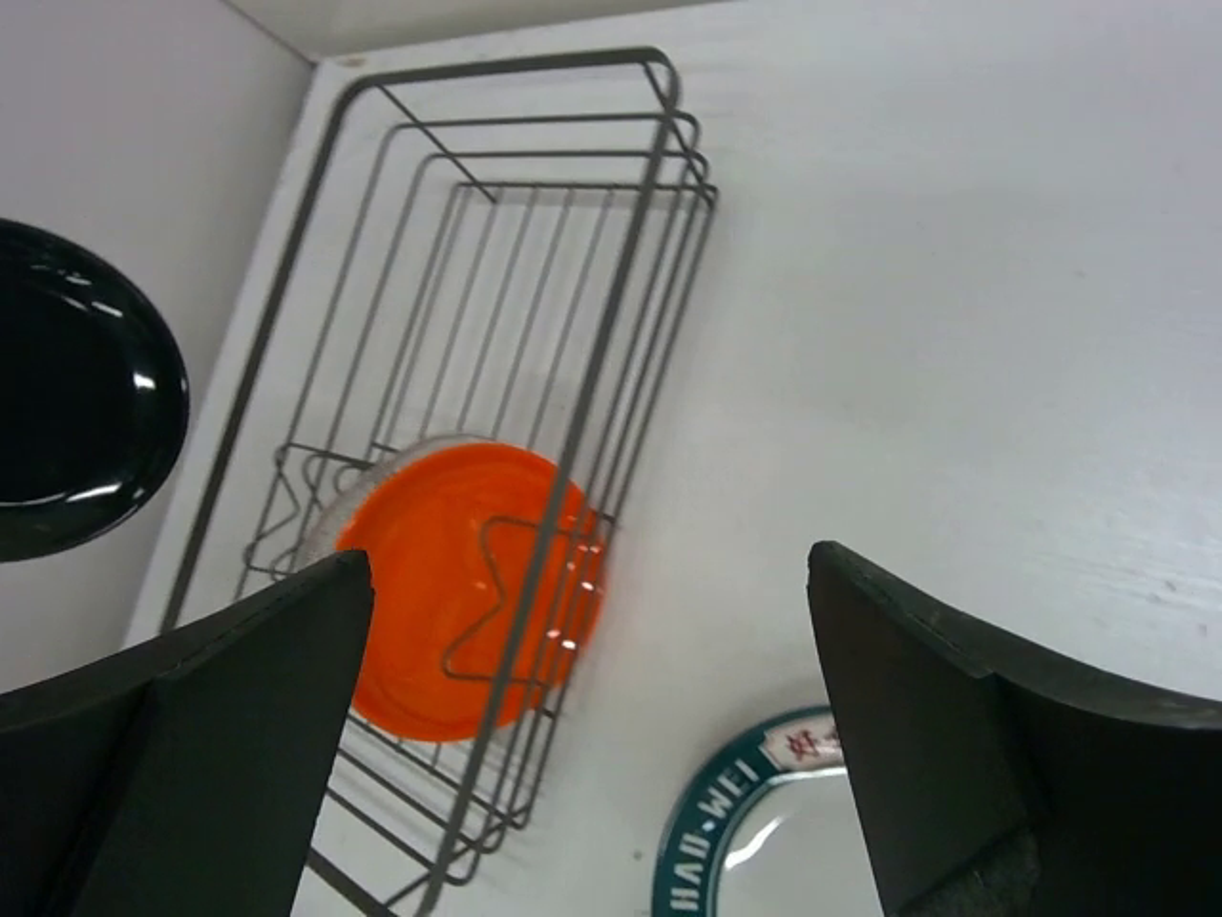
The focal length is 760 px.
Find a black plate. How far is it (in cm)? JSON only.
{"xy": [77, 392], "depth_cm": 33.5}
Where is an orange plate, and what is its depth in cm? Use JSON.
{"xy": [468, 612], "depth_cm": 36.9}
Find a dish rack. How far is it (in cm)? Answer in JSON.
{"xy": [650, 287], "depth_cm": 44.7}
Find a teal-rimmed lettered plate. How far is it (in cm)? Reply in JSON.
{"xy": [764, 824], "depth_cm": 34.9}
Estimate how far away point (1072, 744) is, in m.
0.063
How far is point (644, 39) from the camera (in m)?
0.494
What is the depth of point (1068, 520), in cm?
31.5
